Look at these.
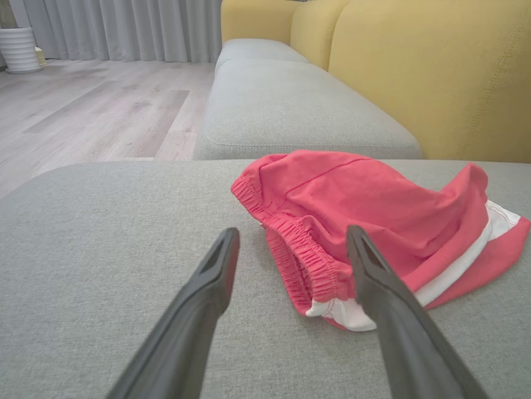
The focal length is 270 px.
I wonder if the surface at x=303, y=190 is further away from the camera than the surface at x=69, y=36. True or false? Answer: false
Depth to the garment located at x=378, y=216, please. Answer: roughly 8.3 inches
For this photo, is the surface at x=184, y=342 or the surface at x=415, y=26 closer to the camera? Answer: the surface at x=184, y=342
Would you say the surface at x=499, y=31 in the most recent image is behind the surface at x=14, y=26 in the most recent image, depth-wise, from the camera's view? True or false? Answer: false
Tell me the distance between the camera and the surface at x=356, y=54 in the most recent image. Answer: roughly 44.2 inches
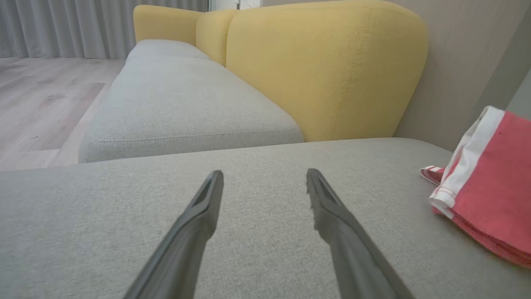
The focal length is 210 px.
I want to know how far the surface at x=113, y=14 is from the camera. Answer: roughly 106.3 inches
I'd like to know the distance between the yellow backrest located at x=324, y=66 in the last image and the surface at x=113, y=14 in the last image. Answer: roughly 133.2 inches
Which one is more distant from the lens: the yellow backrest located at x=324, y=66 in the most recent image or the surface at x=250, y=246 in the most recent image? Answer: the yellow backrest located at x=324, y=66 in the most recent image
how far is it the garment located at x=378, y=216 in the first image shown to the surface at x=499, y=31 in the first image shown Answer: roughly 23.2 inches
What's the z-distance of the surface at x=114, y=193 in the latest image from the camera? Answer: roughly 9.3 inches
